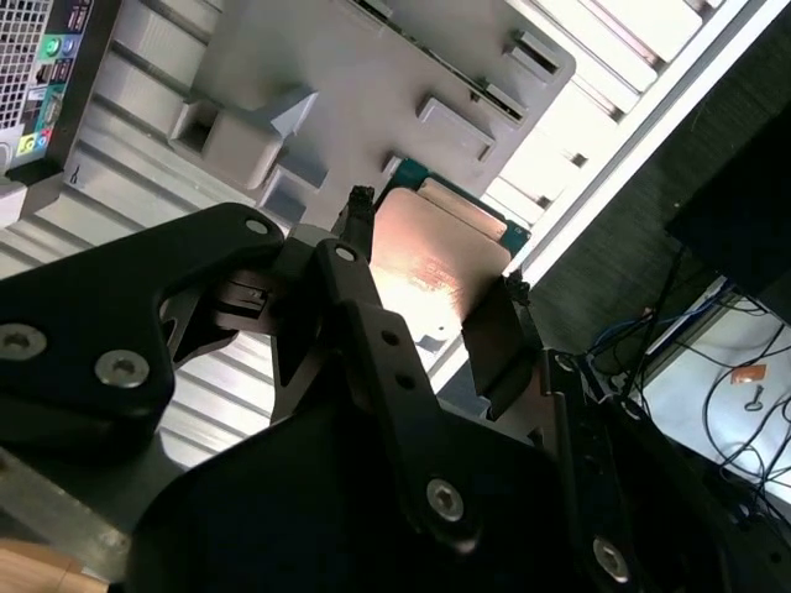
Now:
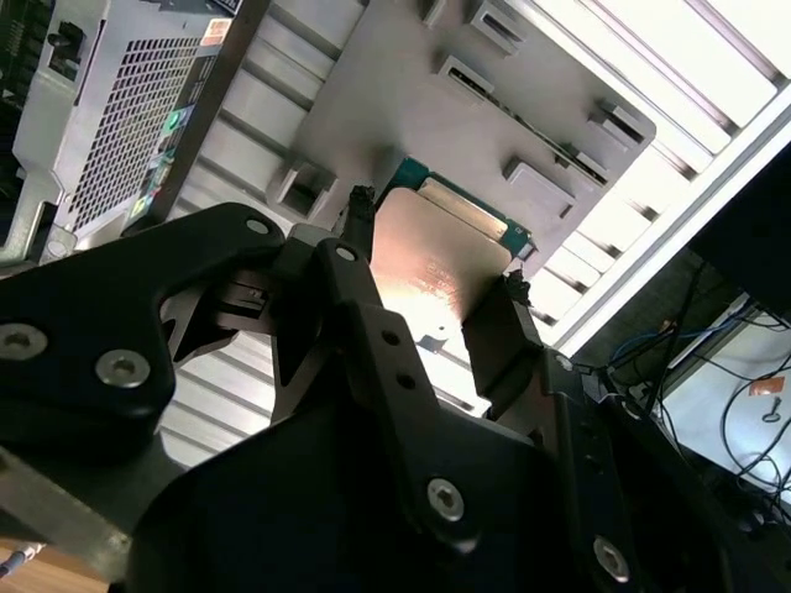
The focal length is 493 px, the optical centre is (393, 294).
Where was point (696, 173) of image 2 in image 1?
[623, 114]
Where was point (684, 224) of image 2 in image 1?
[614, 170]
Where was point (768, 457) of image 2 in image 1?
[751, 447]
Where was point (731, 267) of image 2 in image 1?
[708, 250]
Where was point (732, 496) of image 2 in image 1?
[717, 487]
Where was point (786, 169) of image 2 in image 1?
[765, 151]
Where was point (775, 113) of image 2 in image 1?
[702, 46]
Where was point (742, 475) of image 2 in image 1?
[725, 465]
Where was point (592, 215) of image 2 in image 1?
[515, 159]
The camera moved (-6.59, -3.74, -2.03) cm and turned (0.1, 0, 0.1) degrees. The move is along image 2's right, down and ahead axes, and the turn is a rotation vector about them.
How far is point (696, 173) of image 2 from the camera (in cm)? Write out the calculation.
Same point in image 1: (623, 114)
Lens distortion: small
Without the rotation = (623, 114) rotated by (-0.1, 0, -0.1) degrees = (623, 115)
Disparity in x = 623 − 696 = -73 px
Pixels from centre = 623 − 393 = 230 px
Depth = (focal length × move right − pixels from centre × move ahead) ÷ disparity = (493 × (-6.59) − 230 × (-2.03)) ÷ (-73) = (-3248.87 − (-466.9)) ÷ (-73) = -2781.97 ÷ (-73) = 38.1 cm
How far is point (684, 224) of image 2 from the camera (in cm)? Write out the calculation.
Same point in image 1: (614, 170)
Lens distortion: small
Without the rotation = (614, 170) rotated by (-0.1, 0, -0.1) degrees = (614, 171)
Disparity in x = 614 − 684 = -70 px
Pixels from centre = 614 − 393 = 221 px
Depth = (focal length × move right − pixels from centre × move ahead) ÷ disparity = (493 × (-6.59) − 221 × (-2.03)) ÷ (-70) = (-3248.87 − (-448.63)) ÷ (-70) = -2800.24 ÷ (-70) = 40.0 cm
